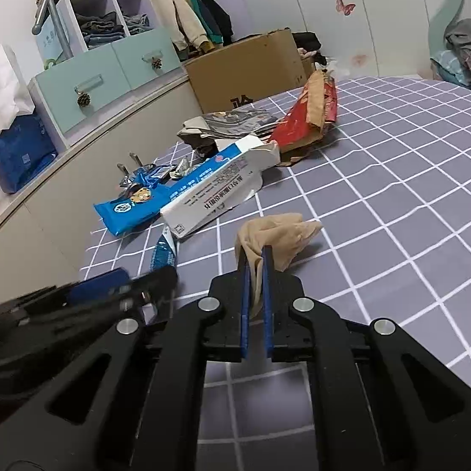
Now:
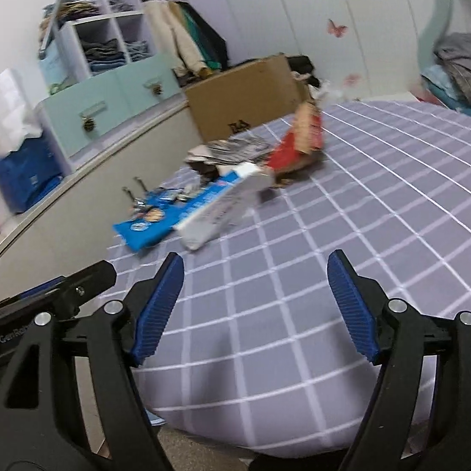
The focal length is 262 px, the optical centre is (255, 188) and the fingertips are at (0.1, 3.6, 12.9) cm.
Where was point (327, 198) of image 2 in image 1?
[344, 180]
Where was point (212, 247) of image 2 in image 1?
[206, 235]
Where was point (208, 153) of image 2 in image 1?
[204, 125]
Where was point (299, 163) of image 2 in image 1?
[309, 138]
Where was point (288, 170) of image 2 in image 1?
[297, 146]
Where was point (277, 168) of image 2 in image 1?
[283, 143]
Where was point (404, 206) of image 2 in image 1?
[435, 196]
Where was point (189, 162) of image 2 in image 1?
[182, 135]
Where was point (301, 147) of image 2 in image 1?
[313, 119]
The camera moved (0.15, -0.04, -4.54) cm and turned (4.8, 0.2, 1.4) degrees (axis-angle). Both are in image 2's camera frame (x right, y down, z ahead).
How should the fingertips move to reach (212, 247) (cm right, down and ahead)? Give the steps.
Same point in image 1: (206, 235)
Lens distortion: small
Corrected for the turn = (206, 235) rotated by (-4.8, -0.2, -1.4) degrees = (206, 259)
Disparity in y = 259 - 247 = 12 px
Pixels from centre = 259 - 188 = 71 px
Depth = (focal length × move down - pixels from centre × move ahead) / disparity = (262 × (-0.04) - 71 × (-4.54)) / 12 = (-10.48 - (-322.34)) / 12 = 311.86 / 12 = 26.0 cm
Right of the camera ≈ -4.4 cm
Down from the camera ≈ 6.0 cm
From the fingertips = (right, down, depth) - fingertips = (-4.4, 6.0, 26.0) - (0.1, 3.6, 12.9) = (-4.5, 2.4, 13.1) cm
Would the fingertips close on that exact spot? no
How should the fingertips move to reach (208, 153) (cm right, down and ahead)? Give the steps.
Same point in image 1: (204, 125)
Lens distortion: small
Corrected for the turn = (204, 125) rotated by (-4.8, -0.2, -1.4) degrees = (203, 149)
Disparity in x = 203 - 208 = -5 px, too small to triangulate
Depth by eye ≈ 36.2 cm
Right of the camera ≈ -6.6 cm
Down from the camera ≈ -5.0 cm
From the fingertips = (right, down, depth) - fingertips = (-6.6, -5.0, 36.2) - (0.1, 3.6, 12.9) = (-6.7, -8.6, 23.3) cm
Would the fingertips close on that exact spot? no
